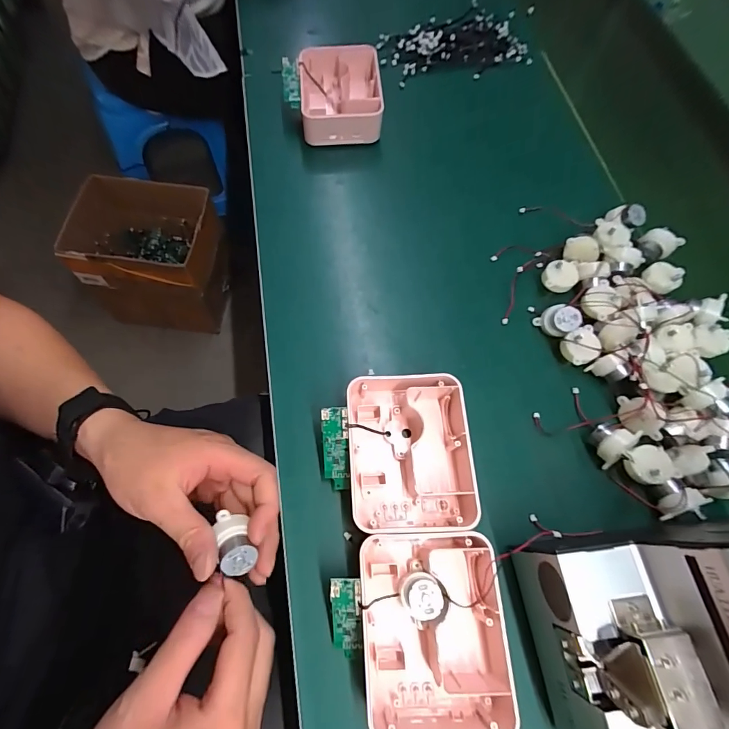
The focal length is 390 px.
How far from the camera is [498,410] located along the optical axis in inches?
15.32

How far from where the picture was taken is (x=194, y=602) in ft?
0.740

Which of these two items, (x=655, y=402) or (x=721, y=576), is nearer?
(x=721, y=576)

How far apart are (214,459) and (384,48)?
24.24 inches

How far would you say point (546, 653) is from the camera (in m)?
0.289

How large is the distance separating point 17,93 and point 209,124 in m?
0.883

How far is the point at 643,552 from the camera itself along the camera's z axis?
269 mm

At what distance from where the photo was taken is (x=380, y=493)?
34.5 cm

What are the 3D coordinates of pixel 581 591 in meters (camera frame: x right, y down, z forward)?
(0.135, 0.144, 0.259)

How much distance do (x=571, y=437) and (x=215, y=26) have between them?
115.9cm

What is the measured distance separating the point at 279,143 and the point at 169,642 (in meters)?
0.539

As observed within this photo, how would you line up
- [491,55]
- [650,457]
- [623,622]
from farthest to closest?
[491,55]
[650,457]
[623,622]

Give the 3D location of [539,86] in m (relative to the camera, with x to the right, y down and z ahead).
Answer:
(0.228, -0.370, 0.551)

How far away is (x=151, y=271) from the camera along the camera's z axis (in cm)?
88.2

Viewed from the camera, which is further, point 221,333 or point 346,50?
point 221,333

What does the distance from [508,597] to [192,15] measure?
3.552 feet

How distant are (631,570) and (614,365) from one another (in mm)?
184

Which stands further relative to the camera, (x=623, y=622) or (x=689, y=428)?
(x=689, y=428)

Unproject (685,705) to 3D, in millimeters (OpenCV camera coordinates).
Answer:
(167, 179, 219)

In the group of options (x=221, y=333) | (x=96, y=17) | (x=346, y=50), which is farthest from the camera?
(x=221, y=333)

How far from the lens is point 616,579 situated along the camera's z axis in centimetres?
26.3

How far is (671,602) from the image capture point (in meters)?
0.255

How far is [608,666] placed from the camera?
243 millimetres
